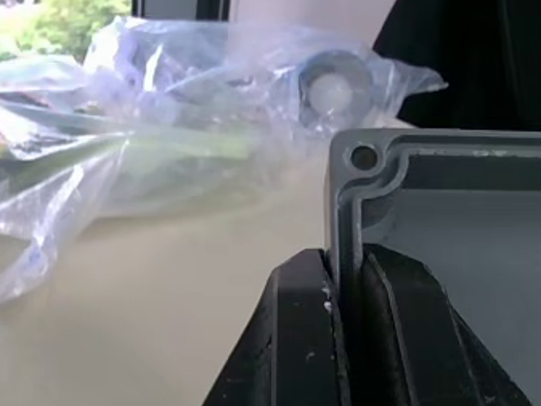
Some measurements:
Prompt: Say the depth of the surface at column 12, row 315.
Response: 27.8 centimetres

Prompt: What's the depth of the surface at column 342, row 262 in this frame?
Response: 8.9 centimetres

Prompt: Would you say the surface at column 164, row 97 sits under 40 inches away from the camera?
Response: Yep

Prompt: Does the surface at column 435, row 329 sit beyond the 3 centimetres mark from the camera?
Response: Yep

